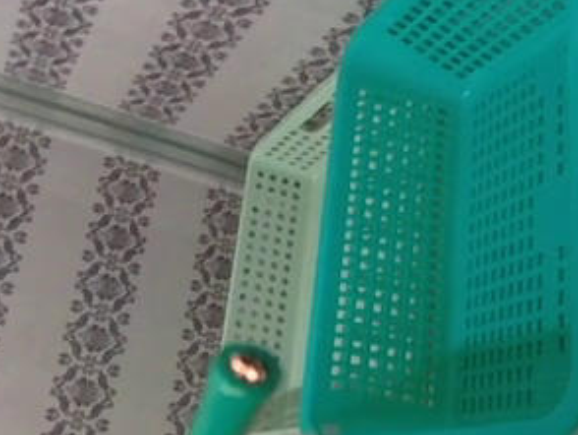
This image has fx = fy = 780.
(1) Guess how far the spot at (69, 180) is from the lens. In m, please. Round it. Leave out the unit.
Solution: 0.87
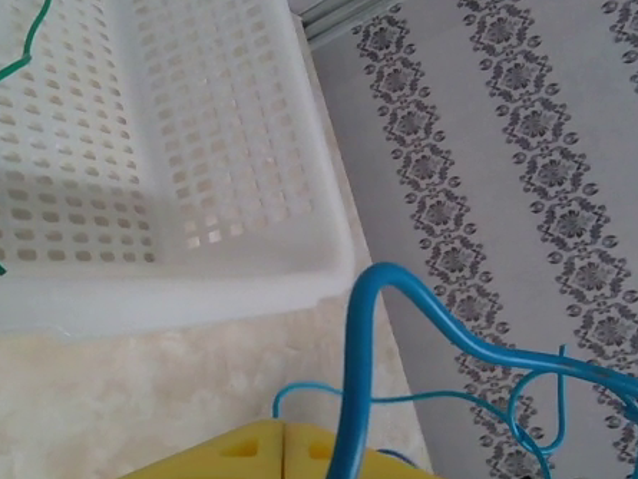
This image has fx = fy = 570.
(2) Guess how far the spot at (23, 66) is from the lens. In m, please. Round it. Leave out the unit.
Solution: 0.28
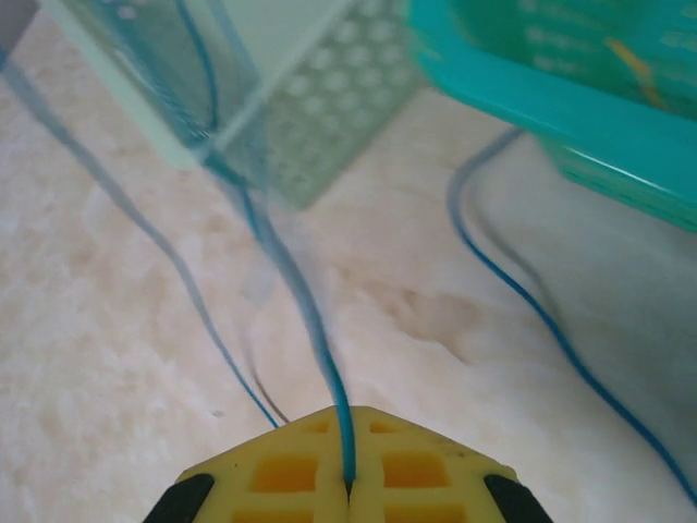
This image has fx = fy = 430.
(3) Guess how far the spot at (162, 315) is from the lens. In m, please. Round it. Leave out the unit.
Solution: 0.26
